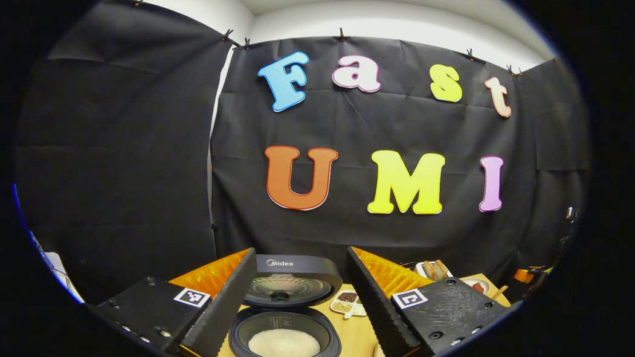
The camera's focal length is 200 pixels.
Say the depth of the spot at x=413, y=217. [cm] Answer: 77.8 cm.
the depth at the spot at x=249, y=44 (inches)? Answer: 33.7 in.
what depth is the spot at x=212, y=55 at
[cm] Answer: 71.2 cm.
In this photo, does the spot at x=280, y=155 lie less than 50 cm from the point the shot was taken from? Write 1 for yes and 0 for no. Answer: 0
